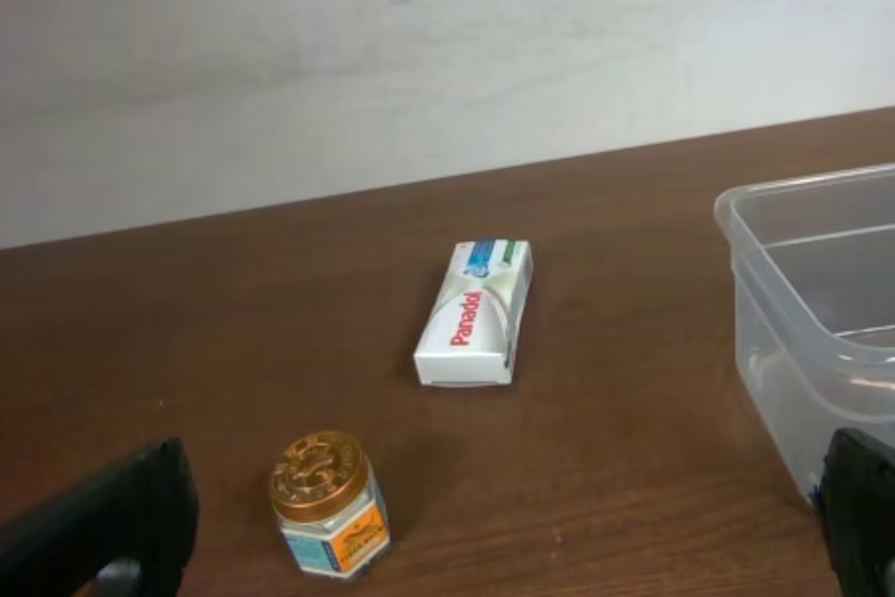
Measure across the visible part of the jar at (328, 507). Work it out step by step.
Physical size ≈ 3.9 cm
Edges: (280, 524), (378, 490)
Size in pixels = sqrt((378 - 280)^2 + (524 - 490)^2) = 104 px
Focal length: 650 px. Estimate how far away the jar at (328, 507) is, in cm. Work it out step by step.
Distance from the camera = focal length * physical size / size in pixels = 650 * 3.9 / 104 = 24.4 cm
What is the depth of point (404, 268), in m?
0.49
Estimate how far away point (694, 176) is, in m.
0.55
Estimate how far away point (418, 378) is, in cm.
37.7
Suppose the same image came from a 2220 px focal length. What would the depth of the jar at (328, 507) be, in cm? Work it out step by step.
Distance from the camera = focal length * physical size / size in pixels = 2220 * 3.9 / 104 = 83.2 cm
